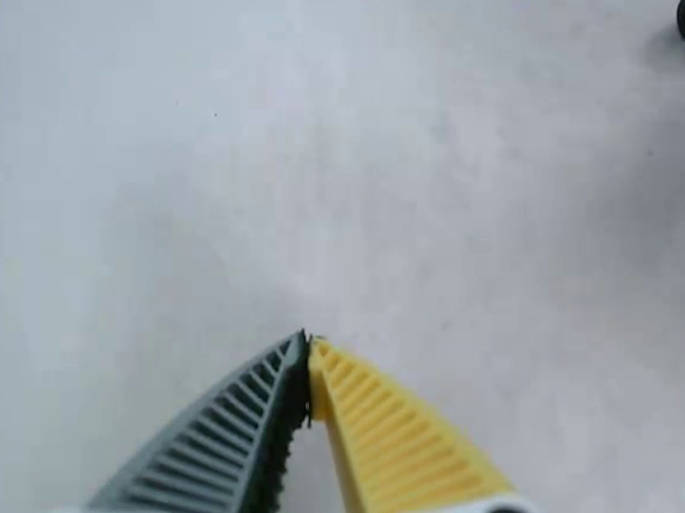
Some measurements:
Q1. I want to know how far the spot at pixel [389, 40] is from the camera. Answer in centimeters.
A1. 22.6 cm

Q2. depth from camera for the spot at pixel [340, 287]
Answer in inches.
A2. 7.4 in

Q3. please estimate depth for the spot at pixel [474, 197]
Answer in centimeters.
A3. 18.7 cm

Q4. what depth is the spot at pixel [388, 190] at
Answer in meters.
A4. 0.198 m

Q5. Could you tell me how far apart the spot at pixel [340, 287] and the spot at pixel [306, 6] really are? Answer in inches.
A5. 5.5 in

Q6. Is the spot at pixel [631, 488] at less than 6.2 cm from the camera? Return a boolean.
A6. False

